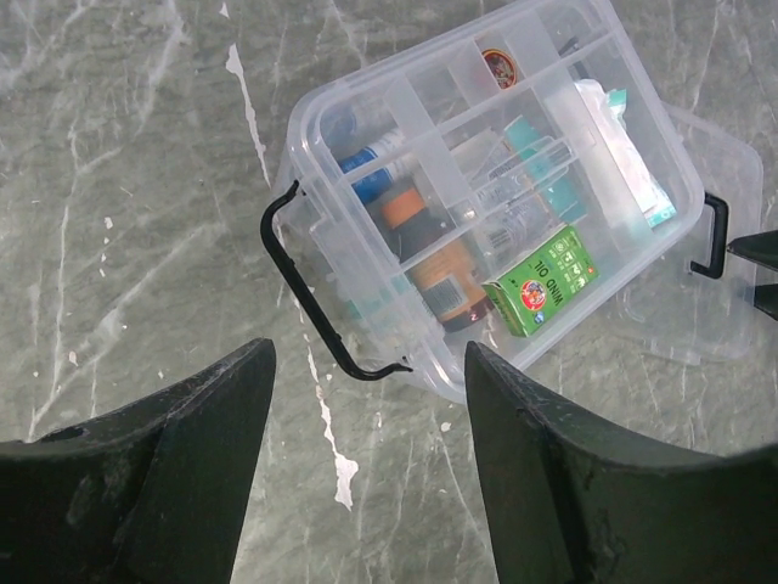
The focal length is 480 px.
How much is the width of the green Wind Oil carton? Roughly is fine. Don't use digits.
three centimetres

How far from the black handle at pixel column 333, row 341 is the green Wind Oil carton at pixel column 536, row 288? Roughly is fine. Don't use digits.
eleven centimetres

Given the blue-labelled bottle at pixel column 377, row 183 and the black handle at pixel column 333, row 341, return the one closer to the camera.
the black handle

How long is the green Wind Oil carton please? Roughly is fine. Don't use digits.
six centimetres

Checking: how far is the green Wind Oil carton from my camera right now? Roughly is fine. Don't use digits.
twenty-four centimetres

